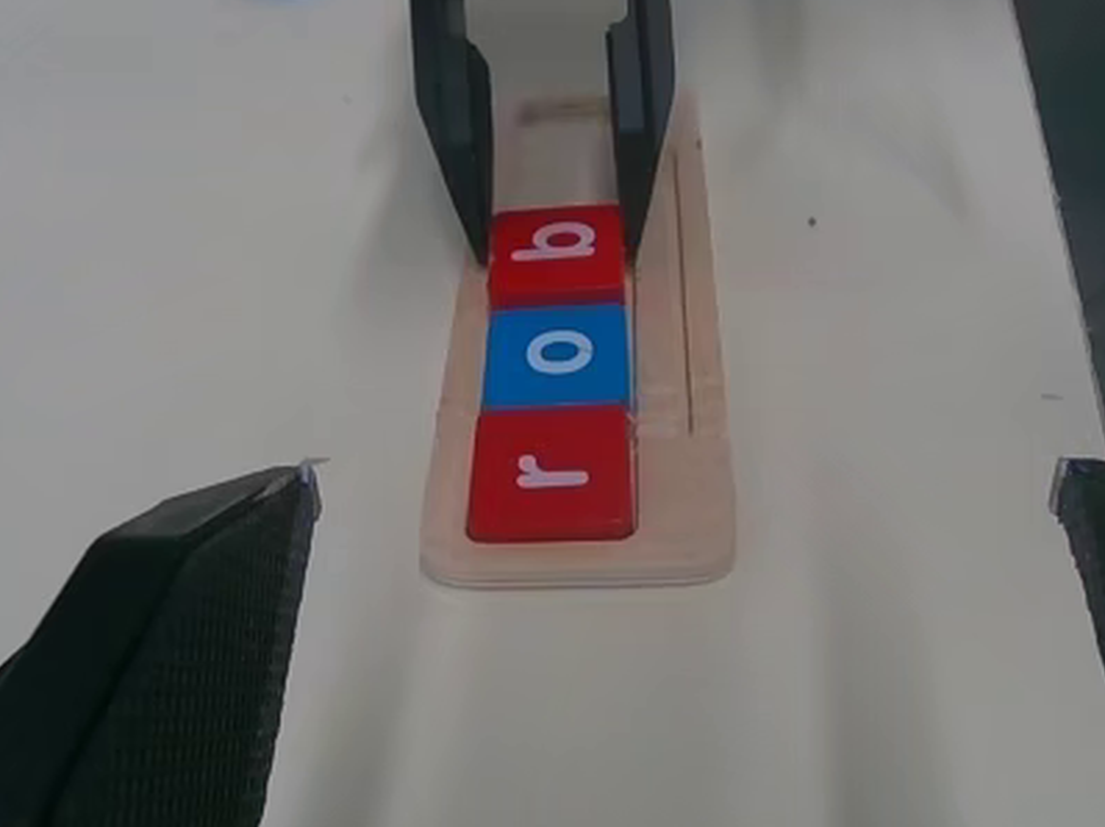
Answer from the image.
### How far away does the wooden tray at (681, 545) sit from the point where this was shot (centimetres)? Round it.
The depth is 21cm.

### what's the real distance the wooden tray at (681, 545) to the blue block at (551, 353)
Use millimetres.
It comes to 54mm.

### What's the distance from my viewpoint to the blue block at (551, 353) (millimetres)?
The blue block at (551, 353) sits about 237mm away.

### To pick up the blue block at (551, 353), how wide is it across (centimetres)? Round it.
Roughly 3cm.

